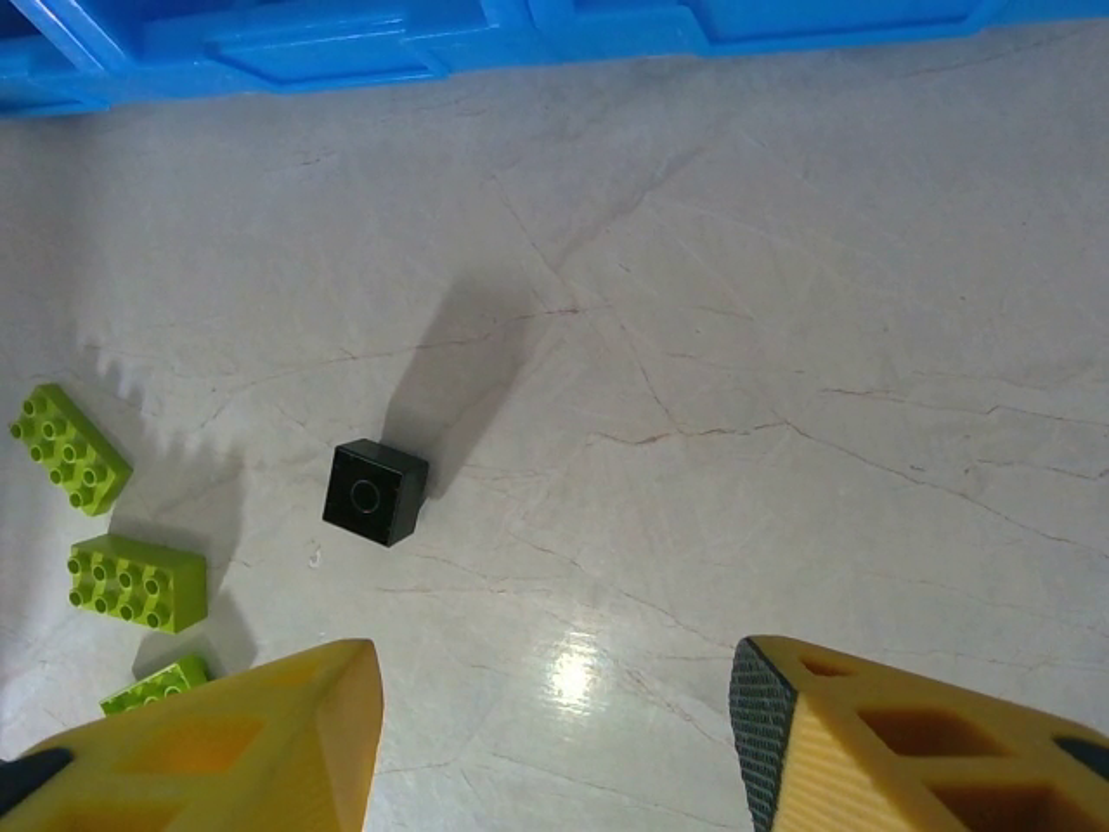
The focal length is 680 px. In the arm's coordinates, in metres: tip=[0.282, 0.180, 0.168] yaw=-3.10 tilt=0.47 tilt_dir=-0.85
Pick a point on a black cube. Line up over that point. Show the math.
Black cube: at (375, 486)
Where the gripper would land: (689, 475)
Offset right in the picture ≈ -0.115 m
Offset up in the picture ≈ -0.006 m
Picture right, in the arm's axes = (cos(yaw), sin(yaw)) = (cos(-3.10), sin(-3.10)) = (-0.999, -0.042)
Picture up, in the arm's axes = (-sin(yaw), cos(yaw)) = (0.042, -0.999)
Move = offset right × picture right + offset up × picture up = -0.115 × (-0.999, -0.042) + (-0.006) × (0.042, -0.999) = (0.115, 0.011) m
Goal = tip + move = (0.282, 0.180) + (0.115, 0.011) = (0.397, 0.191) m
Length of the move = √(0.115² + 0.011²) = 0.116 m
Lined up before moving (within 0.02 m)? 0.116 ≥ 0.02, so no
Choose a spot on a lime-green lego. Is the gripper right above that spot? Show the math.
Lime-green lego: at (82, 463)
Where the gripper would land: (689, 475)
Offset right in the picture ≈ -0.288 m
Offset up in the picture ≈ -0.007 m
Picture right, in the arm's axes = (cos(yaw), sin(yaw)) = (cos(-3.10), sin(-3.10)) = (-0.999, -0.042)
Picture up, in the arm's axes = (-sin(yaw), cos(yaw)) = (0.042, -0.999)
Move = offset right × picture right + offset up × picture up = -0.288 × (-0.999, -0.042) + (-0.007) × (0.042, -0.999) = (0.287, 0.019) m
Goal = tip + move = (0.282, 0.180) + (0.287, 0.019) = (0.569, 0.199) m
Length of the move = √(0.287² + 0.019²) = 0.288 m
Lined up (within 0.02 m)? 0.288 ≥ 0.02, so no
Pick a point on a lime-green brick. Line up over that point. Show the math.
Lime-green brick: at (182, 675)
Where the gripper would land: (689, 475)
Offset right in the picture ≈ -0.235 m
Offset up in the picture ≈ -0.106 m
Picture right, in the arm's axes = (cos(yaw), sin(yaw)) = (cos(-3.10), sin(-3.10)) = (-0.999, -0.042)
Picture up, in the arm's axes = (-sin(yaw), cos(yaw)) = (0.042, -0.999)
Move = offset right × picture right + offset up × picture up = -0.235 × (-0.999, -0.042) + (-0.106) × (0.042, -0.999) = (0.230, 0.116) m
Goal = tip + move = (0.282, 0.180) + (0.230, 0.116) = (0.512, 0.296) m
Length of the move = √(0.230² + 0.116²) = 0.258 m
Lined up before moving (within 0.02 m)? 0.258 ≥ 0.02, so no
